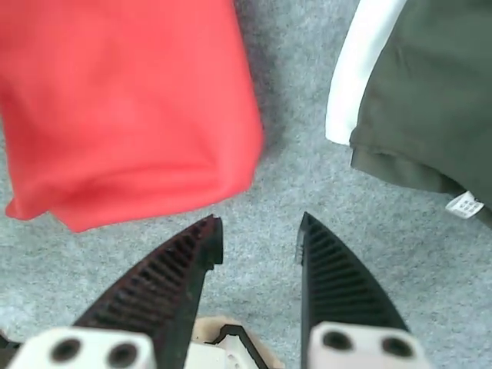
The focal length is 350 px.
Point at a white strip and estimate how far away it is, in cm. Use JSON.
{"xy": [357, 69], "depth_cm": 16.7}
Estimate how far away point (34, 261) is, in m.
0.252
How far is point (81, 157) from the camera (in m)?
0.206
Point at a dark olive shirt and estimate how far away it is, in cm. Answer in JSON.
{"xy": [430, 92], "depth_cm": 15.2}
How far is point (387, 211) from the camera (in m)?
0.218
